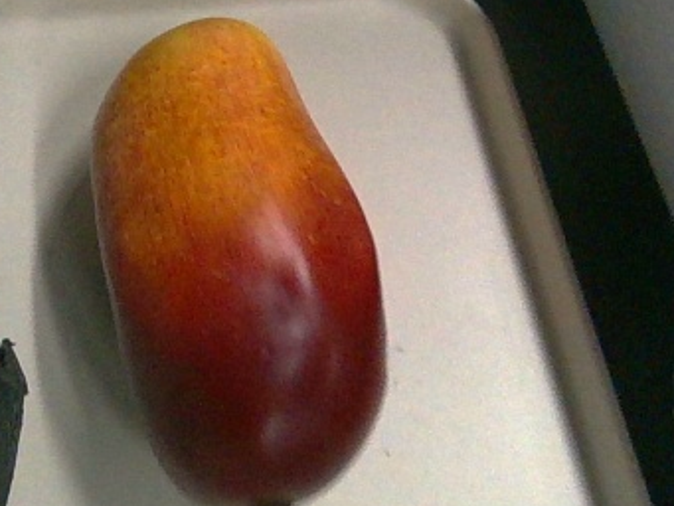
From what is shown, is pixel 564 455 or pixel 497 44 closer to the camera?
pixel 564 455

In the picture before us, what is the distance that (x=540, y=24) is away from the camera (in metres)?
0.262

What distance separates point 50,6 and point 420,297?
5.61 inches

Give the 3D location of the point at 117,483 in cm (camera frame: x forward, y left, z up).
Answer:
(18.8, 5.2, -5.4)

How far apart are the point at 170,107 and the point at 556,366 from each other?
11.8cm

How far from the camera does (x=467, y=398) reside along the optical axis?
207mm

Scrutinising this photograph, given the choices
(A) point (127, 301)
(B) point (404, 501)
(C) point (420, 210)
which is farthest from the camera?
(C) point (420, 210)

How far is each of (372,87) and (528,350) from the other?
0.089 m

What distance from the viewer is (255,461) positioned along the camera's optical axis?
0.151 meters

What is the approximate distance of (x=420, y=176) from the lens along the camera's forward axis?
0.229 meters

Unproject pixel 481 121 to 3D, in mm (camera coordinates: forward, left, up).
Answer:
(240, -43, 40)

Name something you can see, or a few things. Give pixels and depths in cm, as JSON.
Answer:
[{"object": "dark red mango", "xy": [238, 265], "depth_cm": 15.3}]

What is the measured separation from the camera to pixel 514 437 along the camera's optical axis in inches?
8.06

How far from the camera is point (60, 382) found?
19.6cm

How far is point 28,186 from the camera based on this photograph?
215 mm

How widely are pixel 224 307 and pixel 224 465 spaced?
30 mm

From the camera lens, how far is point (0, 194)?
0.698 ft

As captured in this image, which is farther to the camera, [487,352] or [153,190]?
[487,352]
